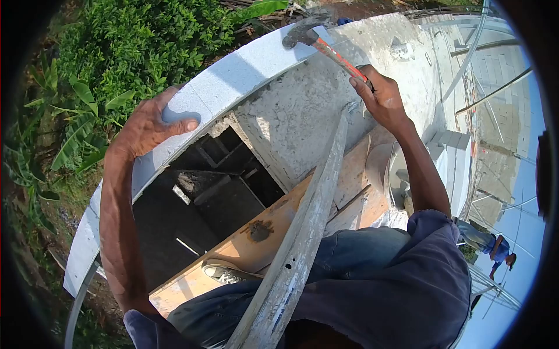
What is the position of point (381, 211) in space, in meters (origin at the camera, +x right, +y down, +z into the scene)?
(0.456, 0.152, 0.683)

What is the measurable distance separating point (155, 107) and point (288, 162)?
16.37 inches

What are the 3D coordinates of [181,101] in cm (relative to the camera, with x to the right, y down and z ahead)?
(-14.8, -11.6, 23.0)

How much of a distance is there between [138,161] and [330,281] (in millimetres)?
366

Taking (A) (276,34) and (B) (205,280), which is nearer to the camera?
(A) (276,34)

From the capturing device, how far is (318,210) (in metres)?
0.220

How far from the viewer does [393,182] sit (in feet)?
1.668

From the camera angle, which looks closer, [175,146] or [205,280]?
[175,146]

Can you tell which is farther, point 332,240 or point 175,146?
point 332,240

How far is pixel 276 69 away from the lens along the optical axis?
263 mm

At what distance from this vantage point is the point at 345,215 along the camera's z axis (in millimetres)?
627

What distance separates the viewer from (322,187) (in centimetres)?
24.5

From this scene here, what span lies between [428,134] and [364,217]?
0.811 metres

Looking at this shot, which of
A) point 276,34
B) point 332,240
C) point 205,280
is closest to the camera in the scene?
point 276,34

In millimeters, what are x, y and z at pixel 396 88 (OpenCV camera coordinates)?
(198, -148, 224)

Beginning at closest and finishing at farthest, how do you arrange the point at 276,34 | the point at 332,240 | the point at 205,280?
1. the point at 276,34
2. the point at 332,240
3. the point at 205,280

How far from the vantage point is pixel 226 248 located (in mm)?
546

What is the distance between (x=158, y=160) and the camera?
244 mm

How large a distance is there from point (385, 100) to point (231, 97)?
0.811ft

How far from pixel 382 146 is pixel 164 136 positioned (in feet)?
2.161

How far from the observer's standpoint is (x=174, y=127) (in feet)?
0.726

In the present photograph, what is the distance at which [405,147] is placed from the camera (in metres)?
0.259

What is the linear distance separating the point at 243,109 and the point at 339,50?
15.69 inches
